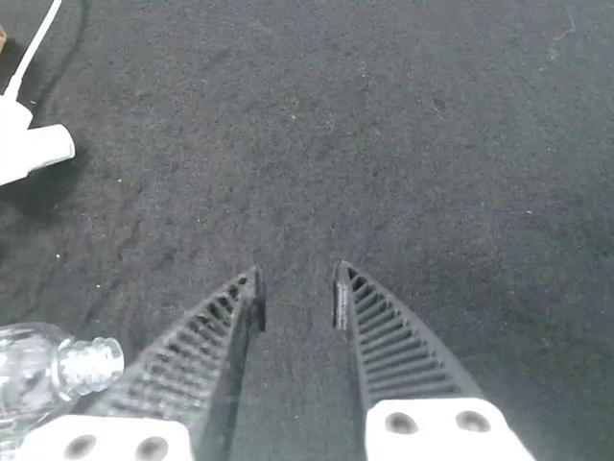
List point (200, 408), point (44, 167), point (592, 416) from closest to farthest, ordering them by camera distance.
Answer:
1. point (200, 408)
2. point (592, 416)
3. point (44, 167)

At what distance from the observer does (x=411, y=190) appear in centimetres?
20.9

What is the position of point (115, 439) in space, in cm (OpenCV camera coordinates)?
(-3.5, 3.7, 7.7)

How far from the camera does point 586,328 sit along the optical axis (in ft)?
0.599

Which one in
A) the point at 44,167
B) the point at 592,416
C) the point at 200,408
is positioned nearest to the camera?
the point at 200,408

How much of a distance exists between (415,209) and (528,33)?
12.7 cm

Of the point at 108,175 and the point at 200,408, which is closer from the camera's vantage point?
the point at 200,408

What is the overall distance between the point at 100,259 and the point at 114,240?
1.1 centimetres

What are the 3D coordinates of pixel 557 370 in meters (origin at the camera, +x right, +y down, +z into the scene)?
(0.099, 0.057, 0.177)

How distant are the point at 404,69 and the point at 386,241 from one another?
100 mm

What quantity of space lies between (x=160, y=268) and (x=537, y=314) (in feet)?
0.550

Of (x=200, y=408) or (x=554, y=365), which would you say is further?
(x=554, y=365)

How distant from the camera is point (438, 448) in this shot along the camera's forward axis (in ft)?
0.247

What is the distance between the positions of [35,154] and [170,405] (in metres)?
0.168

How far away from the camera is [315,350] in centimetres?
18.4

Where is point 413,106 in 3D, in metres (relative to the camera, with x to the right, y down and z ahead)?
(0.052, -0.065, 0.226)

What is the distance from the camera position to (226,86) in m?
0.236

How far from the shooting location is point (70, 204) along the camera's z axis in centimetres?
21.4

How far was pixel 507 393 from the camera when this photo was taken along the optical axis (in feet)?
0.573

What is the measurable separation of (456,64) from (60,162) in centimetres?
21.4

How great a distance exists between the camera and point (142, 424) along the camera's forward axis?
0.081 metres

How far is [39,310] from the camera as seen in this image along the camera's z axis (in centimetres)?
19.5

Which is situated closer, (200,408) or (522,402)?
(200,408)
